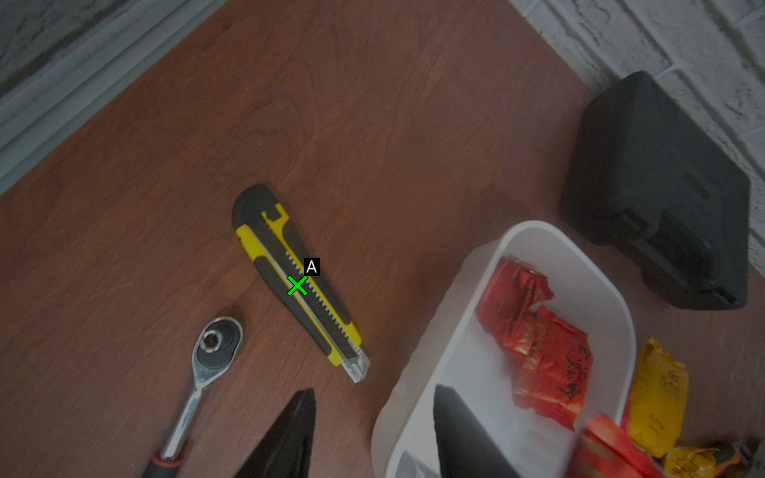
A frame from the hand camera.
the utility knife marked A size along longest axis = 16.5 cm
